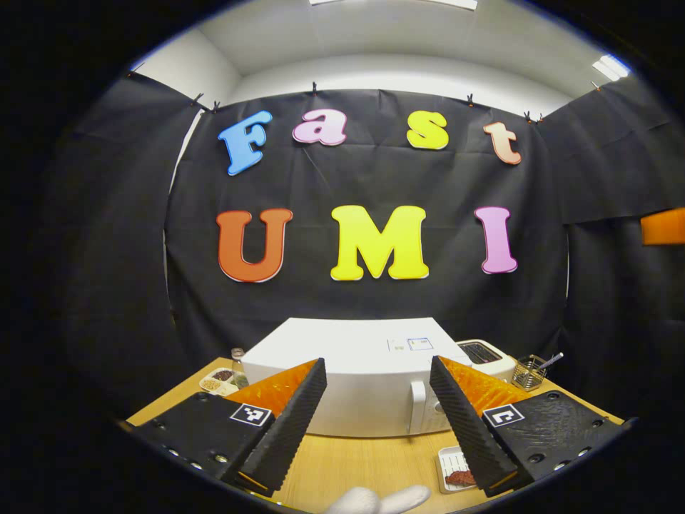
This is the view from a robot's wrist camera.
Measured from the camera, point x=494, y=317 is 738 millimeters away.
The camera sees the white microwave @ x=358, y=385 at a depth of 317 millimeters.
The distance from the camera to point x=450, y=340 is 393 millimeters.
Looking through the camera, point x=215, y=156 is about 851 millimeters away.
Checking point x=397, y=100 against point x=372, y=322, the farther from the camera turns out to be point x=397, y=100.
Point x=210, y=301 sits 800 millimeters from the camera.
